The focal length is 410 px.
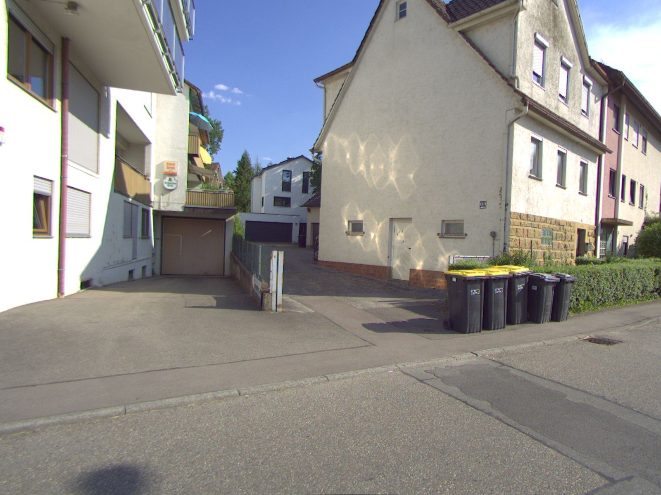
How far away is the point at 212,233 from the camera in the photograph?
76.0ft

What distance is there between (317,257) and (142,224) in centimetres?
909

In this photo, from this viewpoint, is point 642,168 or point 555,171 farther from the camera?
point 642,168

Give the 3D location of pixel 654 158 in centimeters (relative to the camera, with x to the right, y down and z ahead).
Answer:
(1903, -505, 2284)

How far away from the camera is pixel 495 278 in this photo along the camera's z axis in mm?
7430

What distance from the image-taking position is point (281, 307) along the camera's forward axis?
883 cm

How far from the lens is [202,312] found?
25.7 ft

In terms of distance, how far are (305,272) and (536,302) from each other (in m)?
8.61

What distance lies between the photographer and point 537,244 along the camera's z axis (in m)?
12.1

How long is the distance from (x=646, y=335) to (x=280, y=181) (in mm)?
42415

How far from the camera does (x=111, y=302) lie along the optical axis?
8.43 m

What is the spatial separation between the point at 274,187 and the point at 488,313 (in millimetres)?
40999

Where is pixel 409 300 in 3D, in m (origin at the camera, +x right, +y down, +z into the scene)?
(2.02, 1.30, 10.21)

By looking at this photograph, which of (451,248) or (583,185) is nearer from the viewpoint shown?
(451,248)

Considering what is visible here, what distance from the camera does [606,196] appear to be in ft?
55.3

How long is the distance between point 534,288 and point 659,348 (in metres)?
2.20

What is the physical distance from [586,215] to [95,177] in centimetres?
1678

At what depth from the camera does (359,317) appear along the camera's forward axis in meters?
8.25

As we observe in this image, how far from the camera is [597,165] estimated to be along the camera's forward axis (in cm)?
1545

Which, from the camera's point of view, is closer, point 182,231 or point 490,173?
point 490,173

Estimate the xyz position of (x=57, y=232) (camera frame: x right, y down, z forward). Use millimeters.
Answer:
(-6053, -314, 9441)

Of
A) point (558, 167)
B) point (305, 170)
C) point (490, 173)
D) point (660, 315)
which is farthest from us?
point (305, 170)

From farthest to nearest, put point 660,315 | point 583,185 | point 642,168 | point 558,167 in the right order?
point 642,168 > point 583,185 > point 558,167 > point 660,315
